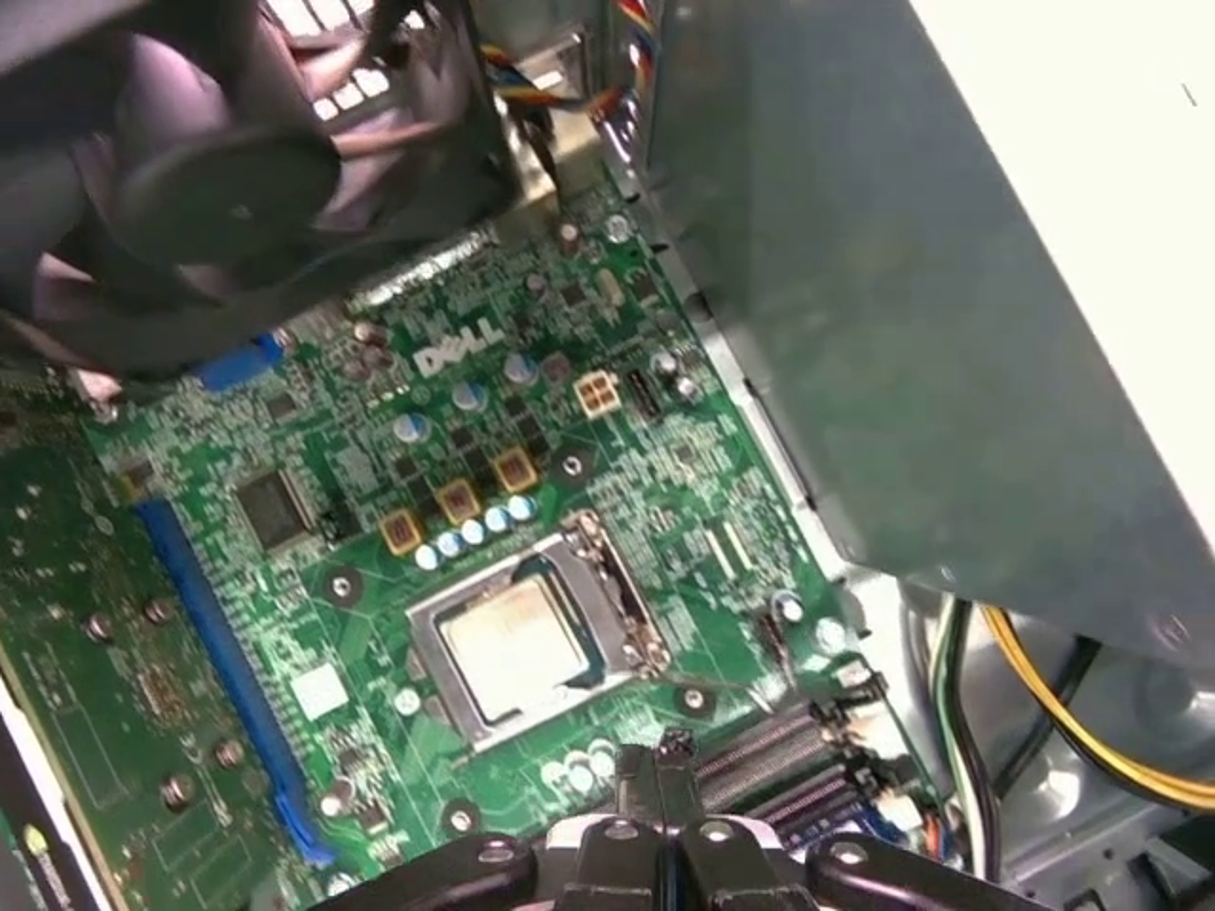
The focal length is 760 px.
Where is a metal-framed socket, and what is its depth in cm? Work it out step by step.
Pixel: (572, 572)
Edge pixels: (436, 684), (607, 599)
Size in the image = sqrt((607 - 436)^2 + (684 - 599)^2) = 191 px
True size: about 5.4 cm
Depth = focal length * true size / size in the image = 760 * 5.4 / 191 = 21.5 cm
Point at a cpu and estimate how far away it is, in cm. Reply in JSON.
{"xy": [509, 648], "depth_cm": 21.0}
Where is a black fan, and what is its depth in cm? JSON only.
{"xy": [192, 171], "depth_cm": 11.0}
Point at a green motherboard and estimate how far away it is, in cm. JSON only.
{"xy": [344, 572], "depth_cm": 21.7}
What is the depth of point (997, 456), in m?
0.11
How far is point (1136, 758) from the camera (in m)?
0.23
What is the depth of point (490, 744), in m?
0.21
